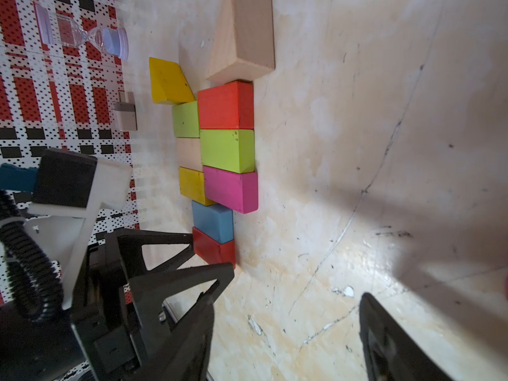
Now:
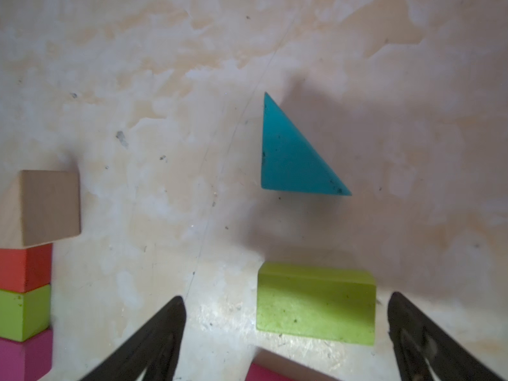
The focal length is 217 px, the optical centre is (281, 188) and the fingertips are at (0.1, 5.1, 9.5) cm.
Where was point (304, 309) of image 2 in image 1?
out of view
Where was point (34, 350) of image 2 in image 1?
[247, 184]
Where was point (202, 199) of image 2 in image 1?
out of view
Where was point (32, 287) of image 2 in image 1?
[243, 127]
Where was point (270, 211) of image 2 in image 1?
out of view
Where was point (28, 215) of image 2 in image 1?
[238, 24]
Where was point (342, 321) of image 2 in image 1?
out of view
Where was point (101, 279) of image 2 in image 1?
[295, 114]
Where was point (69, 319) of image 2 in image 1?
[269, 162]
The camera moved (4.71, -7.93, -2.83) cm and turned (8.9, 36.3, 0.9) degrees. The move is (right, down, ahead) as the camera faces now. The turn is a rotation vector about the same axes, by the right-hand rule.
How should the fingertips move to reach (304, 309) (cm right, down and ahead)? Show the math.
In image 1: out of view, so can't triangulate
Depth ~ 11.0 cm
Right of the camera ~ 1.1 cm
Down from the camera ~ 5.7 cm
From the fingertips = (right, down, depth) - fingertips = (1.1, 5.7, 11.0) - (0.1, 5.1, 9.5) = (1.0, 0.6, 1.5) cm
Between the fingers? maybe
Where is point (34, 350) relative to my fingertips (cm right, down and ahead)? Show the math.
In image 1: (247, 184)
Lens distortion: small, but non-square pixels can throw off triangulation
Depth ~ 14.4 cm
Right of the camera ~ -16.5 cm
Down from the camera ~ 10.1 cm
From the fingertips = (right, down, depth) - fingertips = (-16.5, 10.1, 14.4) - (0.1, 5.1, 9.5) = (-16.6, 5.0, 4.9) cm
Between the fingers? no
